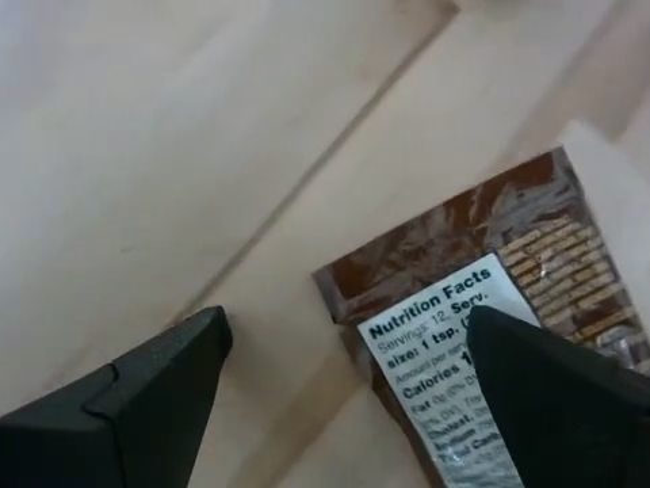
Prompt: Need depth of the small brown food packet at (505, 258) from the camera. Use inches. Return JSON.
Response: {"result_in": 4.0}

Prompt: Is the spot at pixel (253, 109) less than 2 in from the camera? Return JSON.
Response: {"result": false}

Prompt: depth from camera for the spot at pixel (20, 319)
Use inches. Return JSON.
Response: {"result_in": 3.5}

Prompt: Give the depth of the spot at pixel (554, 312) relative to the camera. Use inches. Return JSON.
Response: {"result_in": 4.0}

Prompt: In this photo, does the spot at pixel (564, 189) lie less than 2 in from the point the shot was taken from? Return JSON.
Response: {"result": false}

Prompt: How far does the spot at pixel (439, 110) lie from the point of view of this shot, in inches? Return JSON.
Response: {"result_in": 4.0}

